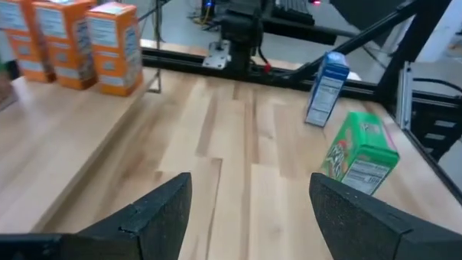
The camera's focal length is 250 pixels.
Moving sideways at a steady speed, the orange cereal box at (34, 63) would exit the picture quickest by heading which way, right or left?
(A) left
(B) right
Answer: A
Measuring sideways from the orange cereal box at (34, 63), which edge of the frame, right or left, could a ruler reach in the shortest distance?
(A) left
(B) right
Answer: A
